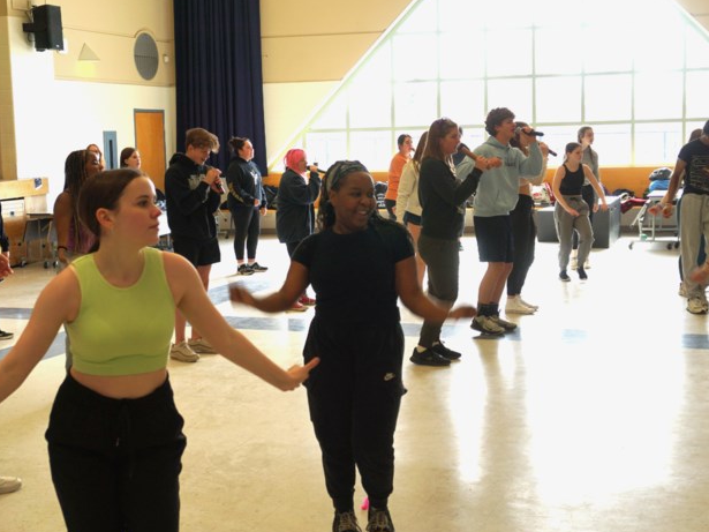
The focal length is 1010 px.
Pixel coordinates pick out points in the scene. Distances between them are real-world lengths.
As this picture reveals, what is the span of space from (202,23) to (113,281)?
13885 mm

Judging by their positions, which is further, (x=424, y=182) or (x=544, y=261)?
(x=544, y=261)

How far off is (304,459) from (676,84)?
40.4 feet

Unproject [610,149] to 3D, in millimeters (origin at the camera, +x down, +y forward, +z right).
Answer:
(-1769, 15501, 3892)

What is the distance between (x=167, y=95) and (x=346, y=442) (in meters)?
13.1

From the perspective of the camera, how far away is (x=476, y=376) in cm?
593

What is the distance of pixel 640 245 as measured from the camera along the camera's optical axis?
13126 millimetres

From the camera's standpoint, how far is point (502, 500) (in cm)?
389

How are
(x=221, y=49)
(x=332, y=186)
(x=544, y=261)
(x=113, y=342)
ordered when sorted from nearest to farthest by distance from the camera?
(x=113, y=342) < (x=332, y=186) < (x=544, y=261) < (x=221, y=49)

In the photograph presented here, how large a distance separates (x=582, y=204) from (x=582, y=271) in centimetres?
72

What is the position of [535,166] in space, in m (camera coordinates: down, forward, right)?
(-0.72, 7.39, 1.31)

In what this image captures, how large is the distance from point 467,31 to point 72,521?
14.2 metres

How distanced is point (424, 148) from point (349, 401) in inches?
122

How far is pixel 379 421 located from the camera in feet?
10.9

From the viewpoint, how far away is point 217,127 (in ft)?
51.3

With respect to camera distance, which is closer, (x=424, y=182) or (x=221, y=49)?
(x=424, y=182)

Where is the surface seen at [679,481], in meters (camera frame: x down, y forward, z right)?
(0.87, 4.06, 1.30)

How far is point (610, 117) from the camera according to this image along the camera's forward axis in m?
15.4

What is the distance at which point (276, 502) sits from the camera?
3.92 meters

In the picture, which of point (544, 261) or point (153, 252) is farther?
point (544, 261)

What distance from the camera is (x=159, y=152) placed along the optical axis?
1553 cm

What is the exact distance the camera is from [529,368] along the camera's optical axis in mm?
6128

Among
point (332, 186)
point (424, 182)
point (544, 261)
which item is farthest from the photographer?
point (544, 261)
